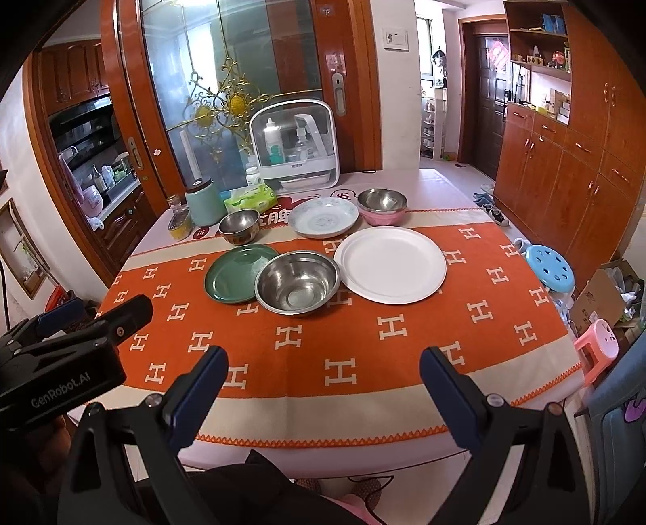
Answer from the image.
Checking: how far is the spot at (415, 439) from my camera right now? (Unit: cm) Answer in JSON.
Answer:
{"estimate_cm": 26.2}
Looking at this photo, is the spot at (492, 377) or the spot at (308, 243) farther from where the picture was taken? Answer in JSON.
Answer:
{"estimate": "spot at (308, 243)"}
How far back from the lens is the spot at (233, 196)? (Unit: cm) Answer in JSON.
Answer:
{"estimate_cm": 66.1}
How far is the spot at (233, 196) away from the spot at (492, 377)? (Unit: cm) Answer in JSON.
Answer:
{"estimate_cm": 75.3}
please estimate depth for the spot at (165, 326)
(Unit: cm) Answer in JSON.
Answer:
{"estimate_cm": 44.4}
